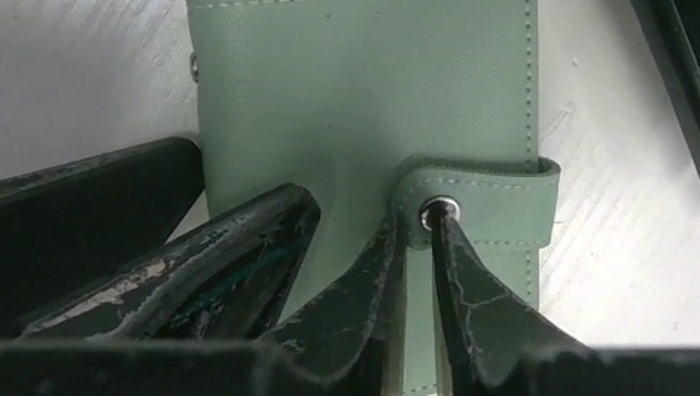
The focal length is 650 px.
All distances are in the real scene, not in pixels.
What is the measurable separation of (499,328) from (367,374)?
23 millimetres

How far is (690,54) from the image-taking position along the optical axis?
0.412 ft

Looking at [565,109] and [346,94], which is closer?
[346,94]

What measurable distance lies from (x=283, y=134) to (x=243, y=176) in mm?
13

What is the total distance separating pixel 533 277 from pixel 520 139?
1.36 inches

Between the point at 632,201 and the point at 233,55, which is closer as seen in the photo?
the point at 233,55

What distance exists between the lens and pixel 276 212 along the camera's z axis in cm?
12.1

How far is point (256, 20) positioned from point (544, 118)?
0.246 ft

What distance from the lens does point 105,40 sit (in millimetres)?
141

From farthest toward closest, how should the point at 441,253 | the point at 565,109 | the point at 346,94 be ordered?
1. the point at 565,109
2. the point at 346,94
3. the point at 441,253

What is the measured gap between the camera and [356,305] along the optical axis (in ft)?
0.305

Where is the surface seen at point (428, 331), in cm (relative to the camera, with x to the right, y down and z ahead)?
(1.9, 3.2, 15.6)

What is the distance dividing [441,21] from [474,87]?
0.63 inches

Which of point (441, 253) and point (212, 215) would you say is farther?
point (212, 215)

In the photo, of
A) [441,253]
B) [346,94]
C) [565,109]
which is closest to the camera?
[441,253]

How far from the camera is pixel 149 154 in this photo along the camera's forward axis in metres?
0.133

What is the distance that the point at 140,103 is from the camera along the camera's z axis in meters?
0.145

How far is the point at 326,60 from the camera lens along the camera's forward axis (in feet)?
0.448

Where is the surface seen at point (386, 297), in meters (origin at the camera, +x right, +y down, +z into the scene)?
(0.006, 0.015, 0.097)

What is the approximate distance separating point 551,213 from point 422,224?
0.031m

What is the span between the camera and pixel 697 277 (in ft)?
0.591

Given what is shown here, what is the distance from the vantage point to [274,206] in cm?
12.2

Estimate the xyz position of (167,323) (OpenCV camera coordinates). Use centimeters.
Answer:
(-2.5, 1.8, 9.5)
